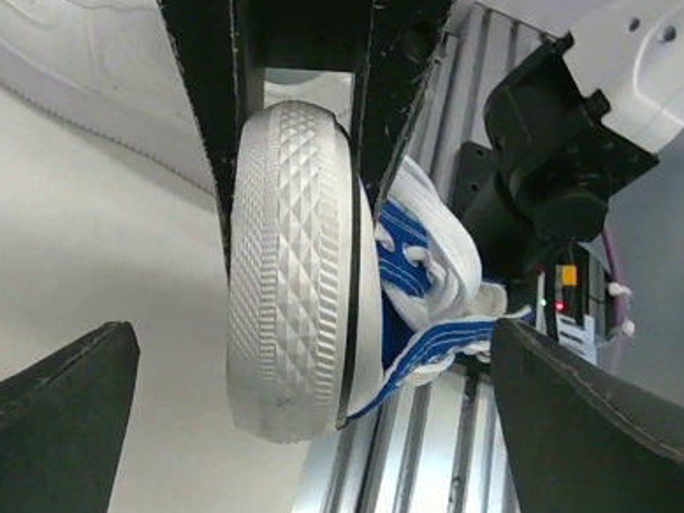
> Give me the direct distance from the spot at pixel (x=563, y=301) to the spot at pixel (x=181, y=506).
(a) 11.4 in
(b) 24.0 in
a
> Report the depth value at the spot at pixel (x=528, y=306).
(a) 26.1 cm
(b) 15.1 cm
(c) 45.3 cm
c
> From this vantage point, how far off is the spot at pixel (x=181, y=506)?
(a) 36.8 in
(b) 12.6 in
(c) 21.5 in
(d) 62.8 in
b
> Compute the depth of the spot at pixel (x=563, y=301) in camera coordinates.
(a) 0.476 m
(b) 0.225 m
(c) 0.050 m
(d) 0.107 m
a
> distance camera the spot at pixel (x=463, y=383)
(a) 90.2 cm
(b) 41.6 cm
b
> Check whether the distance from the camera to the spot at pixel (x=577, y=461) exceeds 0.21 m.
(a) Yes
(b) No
b
